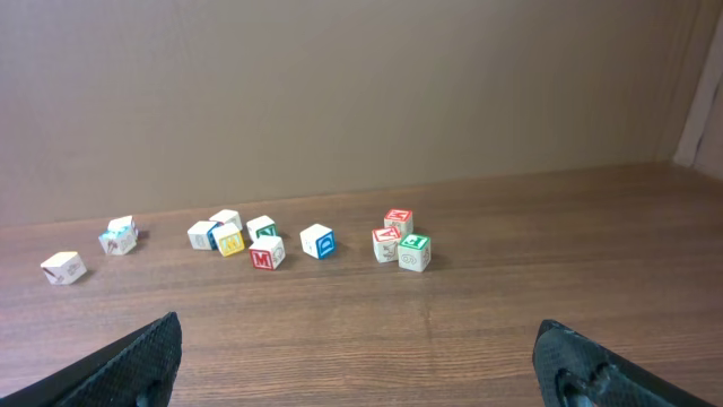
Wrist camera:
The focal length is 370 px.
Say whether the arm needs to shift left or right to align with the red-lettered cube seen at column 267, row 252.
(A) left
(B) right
A
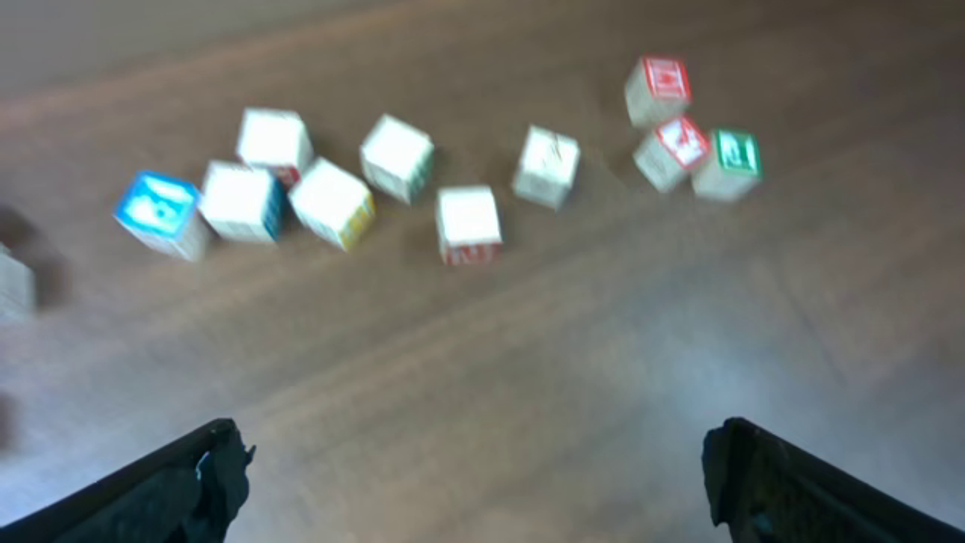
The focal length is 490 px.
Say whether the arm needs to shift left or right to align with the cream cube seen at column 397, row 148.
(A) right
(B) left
B
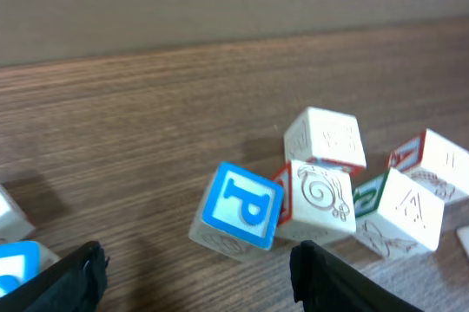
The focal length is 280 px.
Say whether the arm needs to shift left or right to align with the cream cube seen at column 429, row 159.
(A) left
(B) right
B
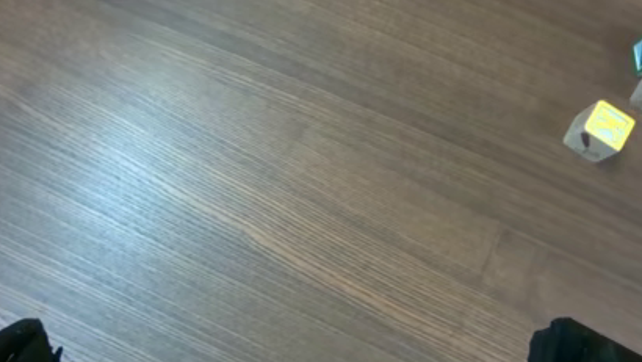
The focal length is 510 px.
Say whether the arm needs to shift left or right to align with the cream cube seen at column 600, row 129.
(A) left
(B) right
B
